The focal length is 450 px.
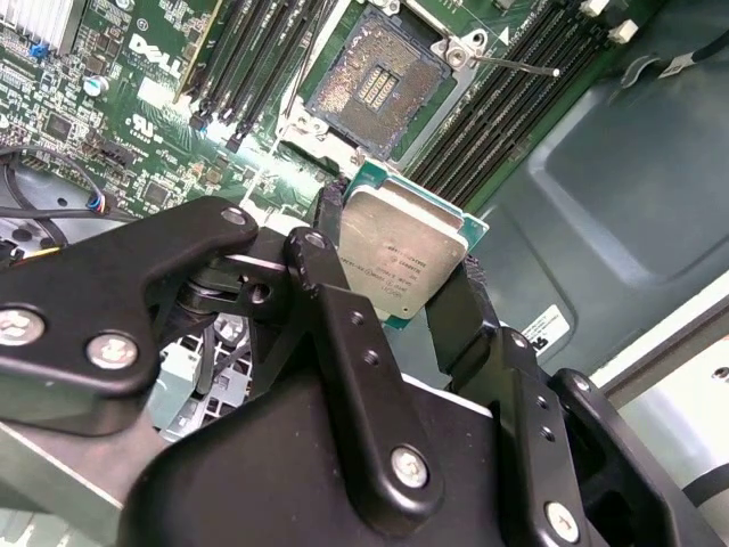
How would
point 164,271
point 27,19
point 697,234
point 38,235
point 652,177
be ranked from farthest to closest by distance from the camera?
1. point 38,235
2. point 27,19
3. point 652,177
4. point 697,234
5. point 164,271

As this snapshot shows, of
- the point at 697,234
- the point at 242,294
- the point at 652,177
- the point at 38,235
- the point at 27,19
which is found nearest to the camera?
the point at 242,294

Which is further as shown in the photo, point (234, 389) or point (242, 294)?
point (234, 389)

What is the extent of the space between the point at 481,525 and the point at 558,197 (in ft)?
0.60

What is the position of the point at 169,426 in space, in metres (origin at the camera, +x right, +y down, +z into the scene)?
(-0.109, 0.087, 0.251)

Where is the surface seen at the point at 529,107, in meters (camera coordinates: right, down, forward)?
(0.088, -0.087, 0.238)

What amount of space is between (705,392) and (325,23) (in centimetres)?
36.2

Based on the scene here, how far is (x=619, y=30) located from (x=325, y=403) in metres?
0.22

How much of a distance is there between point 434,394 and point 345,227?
0.07 m

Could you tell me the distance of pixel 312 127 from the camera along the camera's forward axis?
0.24 meters

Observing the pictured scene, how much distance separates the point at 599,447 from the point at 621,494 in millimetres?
10

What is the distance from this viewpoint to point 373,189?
0.14 metres

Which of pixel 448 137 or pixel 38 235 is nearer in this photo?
pixel 448 137

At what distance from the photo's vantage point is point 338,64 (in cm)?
22.5

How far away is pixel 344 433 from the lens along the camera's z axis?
2.66 inches

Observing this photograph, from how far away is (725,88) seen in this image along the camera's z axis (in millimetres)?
167

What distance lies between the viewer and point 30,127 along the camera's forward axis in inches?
9.49

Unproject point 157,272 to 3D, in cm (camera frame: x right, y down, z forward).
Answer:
(-3.6, 0.0, 7.9)

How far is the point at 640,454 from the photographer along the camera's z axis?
96mm

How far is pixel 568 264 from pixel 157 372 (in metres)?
0.17

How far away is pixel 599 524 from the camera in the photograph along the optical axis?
0.09 m

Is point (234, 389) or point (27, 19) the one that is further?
point (234, 389)

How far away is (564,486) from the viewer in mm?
75
